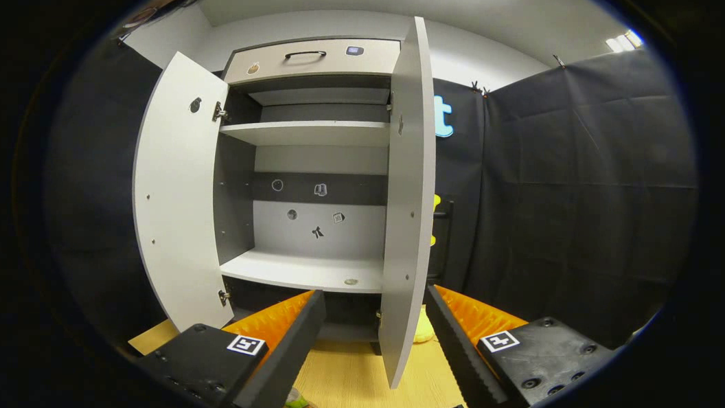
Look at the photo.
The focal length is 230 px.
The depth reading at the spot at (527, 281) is seventy-six centimetres.
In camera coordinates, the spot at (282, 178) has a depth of seventy-nine centimetres.
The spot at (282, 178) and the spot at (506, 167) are one hundred eight centimetres apart.
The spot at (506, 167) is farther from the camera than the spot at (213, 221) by forty-six centimetres.
